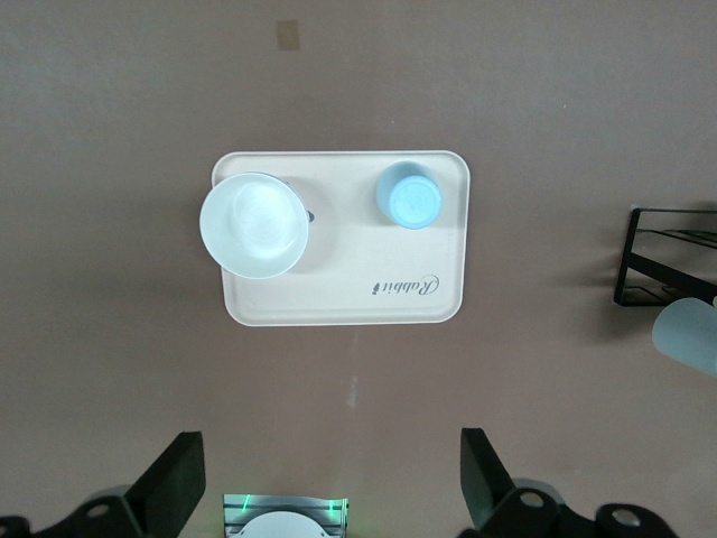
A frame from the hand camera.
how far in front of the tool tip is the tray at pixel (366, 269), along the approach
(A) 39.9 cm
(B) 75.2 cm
(A)
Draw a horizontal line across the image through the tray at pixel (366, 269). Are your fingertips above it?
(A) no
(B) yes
(A)
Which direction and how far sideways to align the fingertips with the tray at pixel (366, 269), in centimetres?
1.6 cm right
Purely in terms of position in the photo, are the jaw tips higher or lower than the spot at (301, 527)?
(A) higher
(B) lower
(A)
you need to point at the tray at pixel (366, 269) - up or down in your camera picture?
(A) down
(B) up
(B)
